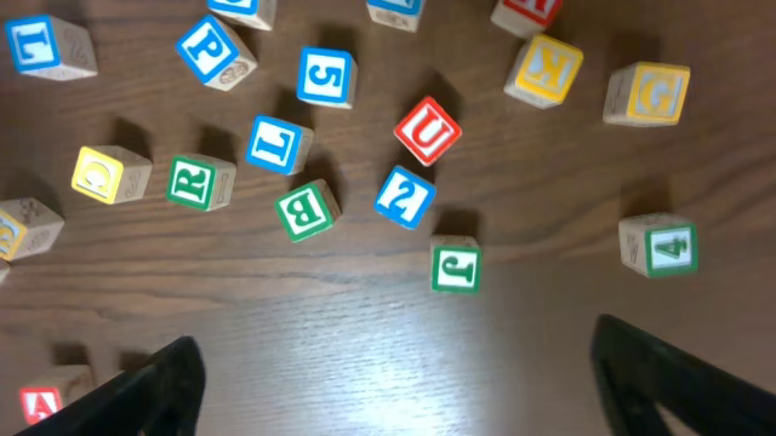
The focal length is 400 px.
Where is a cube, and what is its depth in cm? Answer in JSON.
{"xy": [220, 59], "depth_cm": 23.4}
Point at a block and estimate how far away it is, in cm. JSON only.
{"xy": [648, 85], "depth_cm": 22.2}
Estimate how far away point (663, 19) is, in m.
0.24
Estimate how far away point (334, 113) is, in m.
0.27
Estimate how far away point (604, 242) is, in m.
0.27
